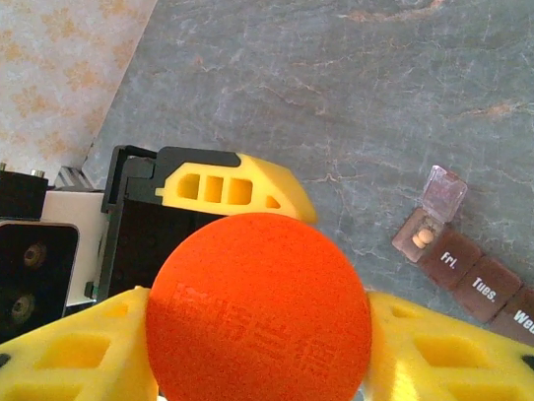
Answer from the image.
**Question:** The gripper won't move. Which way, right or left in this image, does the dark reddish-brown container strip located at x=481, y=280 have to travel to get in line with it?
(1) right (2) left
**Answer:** (2)

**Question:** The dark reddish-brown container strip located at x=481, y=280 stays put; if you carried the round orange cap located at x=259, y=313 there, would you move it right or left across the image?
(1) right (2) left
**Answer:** (1)

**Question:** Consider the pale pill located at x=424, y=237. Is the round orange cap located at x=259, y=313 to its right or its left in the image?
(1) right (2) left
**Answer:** (2)

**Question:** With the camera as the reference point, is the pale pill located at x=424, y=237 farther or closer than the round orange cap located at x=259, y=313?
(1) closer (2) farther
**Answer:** (2)

